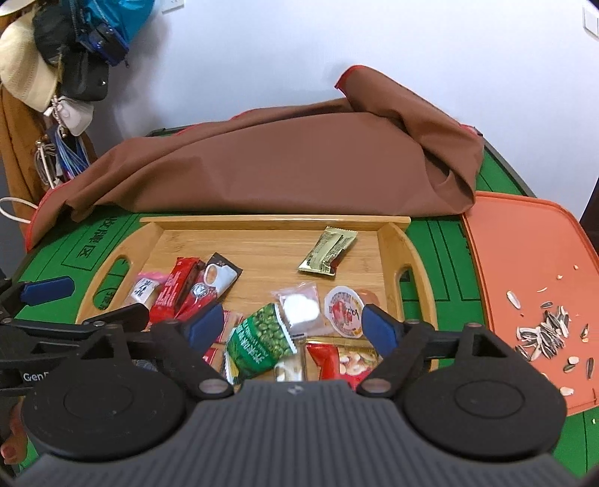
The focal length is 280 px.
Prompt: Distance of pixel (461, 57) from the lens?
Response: Close to 58.7 cm.

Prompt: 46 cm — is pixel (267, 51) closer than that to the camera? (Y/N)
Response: N.

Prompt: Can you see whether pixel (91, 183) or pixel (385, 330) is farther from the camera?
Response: It's pixel (91, 183).

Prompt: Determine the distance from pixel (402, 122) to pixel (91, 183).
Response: They're about 57.0 cm apart.

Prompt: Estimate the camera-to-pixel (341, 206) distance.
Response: It's 36.0 cm away.

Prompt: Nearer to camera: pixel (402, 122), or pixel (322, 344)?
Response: Pixel (322, 344), by the look of it.

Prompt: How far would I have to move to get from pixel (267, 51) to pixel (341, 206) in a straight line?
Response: They're about 63.1 cm apart.

